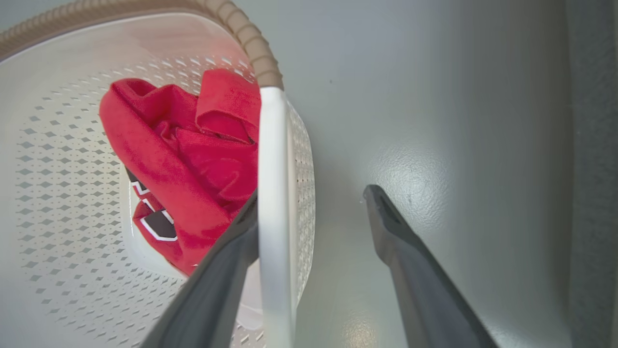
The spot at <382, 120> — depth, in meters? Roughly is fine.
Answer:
0.22 meters
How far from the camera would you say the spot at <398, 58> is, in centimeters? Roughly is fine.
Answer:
22 centimeters
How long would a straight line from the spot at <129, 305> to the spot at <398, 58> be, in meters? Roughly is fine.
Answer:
0.35 meters
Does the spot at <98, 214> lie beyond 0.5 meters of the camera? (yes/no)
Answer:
no
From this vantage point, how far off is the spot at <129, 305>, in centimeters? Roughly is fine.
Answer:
22 centimeters
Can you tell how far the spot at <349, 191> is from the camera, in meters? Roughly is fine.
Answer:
0.23 meters
